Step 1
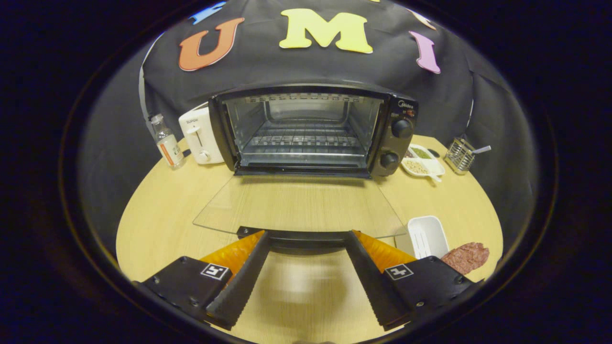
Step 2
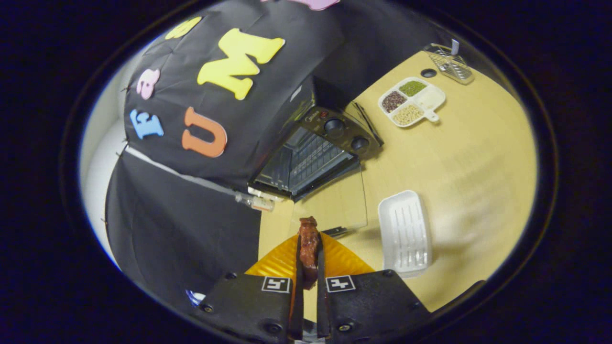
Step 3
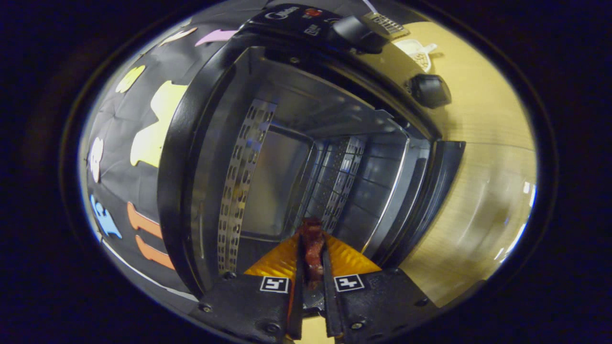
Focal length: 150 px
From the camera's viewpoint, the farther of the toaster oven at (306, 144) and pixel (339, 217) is the toaster oven at (306, 144).
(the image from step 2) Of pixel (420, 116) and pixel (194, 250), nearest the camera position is pixel (420, 116).
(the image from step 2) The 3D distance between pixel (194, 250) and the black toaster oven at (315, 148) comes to 85 centimeters.
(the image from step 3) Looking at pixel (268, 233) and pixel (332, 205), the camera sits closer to pixel (332, 205).
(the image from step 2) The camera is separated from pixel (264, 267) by 8 centimeters.
